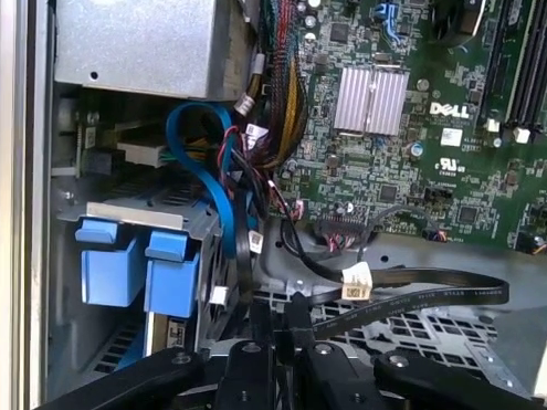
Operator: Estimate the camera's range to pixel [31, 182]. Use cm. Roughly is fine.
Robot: 17
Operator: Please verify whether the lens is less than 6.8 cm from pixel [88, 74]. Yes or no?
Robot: no
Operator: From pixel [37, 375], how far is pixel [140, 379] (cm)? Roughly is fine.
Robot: 13
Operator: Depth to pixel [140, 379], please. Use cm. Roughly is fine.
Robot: 10
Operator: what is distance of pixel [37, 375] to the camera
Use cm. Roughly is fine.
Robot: 20
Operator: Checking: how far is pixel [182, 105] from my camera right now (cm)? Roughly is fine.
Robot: 23
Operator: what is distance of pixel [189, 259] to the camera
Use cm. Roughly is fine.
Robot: 20
